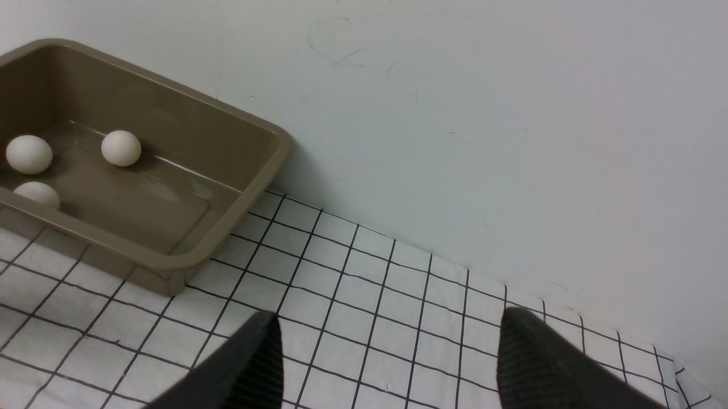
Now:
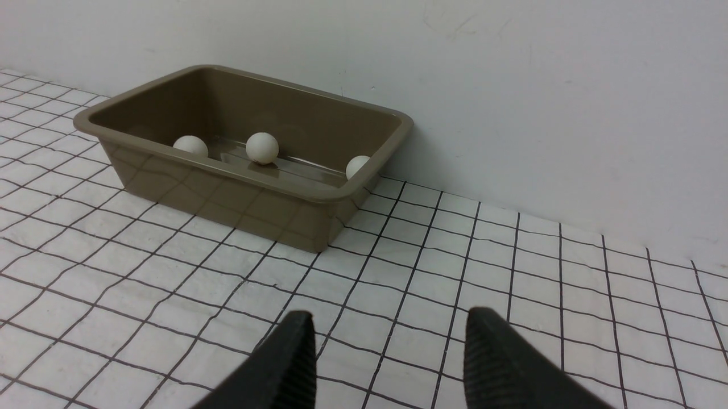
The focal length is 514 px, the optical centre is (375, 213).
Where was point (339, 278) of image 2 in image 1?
[191, 330]
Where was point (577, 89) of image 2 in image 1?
[459, 141]
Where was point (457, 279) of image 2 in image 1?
[318, 328]
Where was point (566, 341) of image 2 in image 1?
[411, 402]
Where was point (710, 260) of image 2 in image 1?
[560, 302]
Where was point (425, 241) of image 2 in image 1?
[293, 278]
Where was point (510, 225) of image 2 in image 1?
[383, 256]
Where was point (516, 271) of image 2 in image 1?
[379, 317]
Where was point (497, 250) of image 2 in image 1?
[365, 289]
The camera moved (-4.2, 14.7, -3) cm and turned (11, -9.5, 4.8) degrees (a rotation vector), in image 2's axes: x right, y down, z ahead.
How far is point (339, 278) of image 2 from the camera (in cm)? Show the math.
Match in image 1: (191, 330)
Lens distortion: small
Corrected for the turn = (191, 330) rotated by (-11, 9.5, -4.8) degrees = (289, 444)
Disparity in y = 444 - 278 = 166 px
Pixels from centre = 444 - 213 = 231 px
Depth = (focal length · move down - pixels from centre · move ahead) / disparity = (514 · 14.7 - 231 · (-3)) / 166 = (7555.8 - (-693)) / 166 = 8248.8 / 166 = 49.7 cm
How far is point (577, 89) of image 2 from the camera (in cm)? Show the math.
Match in image 1: (459, 141)
Lens distortion: small
Corrected for the turn = (459, 141) rotated by (-11, 9.5, -4.8) degrees = (546, 229)
Disparity in y = 229 - 89 = 140 px
Pixels from centre = 229 - 213 = 16 px
Depth = (focal length · move down - pixels from centre · move ahead) / disparity = (514 · 14.7 - 16 · (-3)) / 140 = (7555.8 - (-48)) / 140 = 7603.8 / 140 = 54.3 cm
